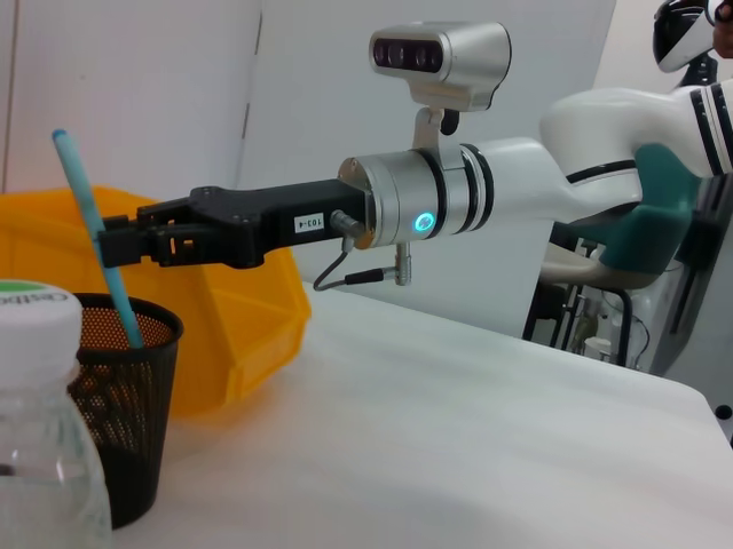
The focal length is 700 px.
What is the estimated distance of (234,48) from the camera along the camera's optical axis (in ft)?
2.610

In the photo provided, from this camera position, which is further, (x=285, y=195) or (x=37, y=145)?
(x=37, y=145)

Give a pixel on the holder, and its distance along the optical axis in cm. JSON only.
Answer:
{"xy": [129, 400], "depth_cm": 35.1}

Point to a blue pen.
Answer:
(93,219)

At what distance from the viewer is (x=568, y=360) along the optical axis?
2.568 feet

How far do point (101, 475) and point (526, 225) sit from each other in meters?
0.684

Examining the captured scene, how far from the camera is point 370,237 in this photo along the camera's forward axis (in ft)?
1.311

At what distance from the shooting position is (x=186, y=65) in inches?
27.85

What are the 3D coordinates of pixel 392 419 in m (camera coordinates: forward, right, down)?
(0.558, 0.027, 0.114)

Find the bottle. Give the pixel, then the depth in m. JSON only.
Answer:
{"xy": [40, 447], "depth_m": 0.179}

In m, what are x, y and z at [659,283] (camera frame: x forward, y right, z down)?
(1.883, 0.804, 0.015)

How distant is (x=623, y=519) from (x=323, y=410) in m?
0.228

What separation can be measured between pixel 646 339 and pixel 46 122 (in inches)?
62.99

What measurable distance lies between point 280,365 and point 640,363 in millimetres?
1611

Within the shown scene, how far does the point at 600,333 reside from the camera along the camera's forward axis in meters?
2.309

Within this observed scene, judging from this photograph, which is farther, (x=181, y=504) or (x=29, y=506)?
(x=181, y=504)

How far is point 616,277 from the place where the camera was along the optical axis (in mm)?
1385

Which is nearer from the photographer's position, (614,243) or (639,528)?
(639,528)

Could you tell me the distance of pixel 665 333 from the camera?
74.72 inches

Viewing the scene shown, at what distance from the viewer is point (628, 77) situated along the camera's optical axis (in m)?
2.320
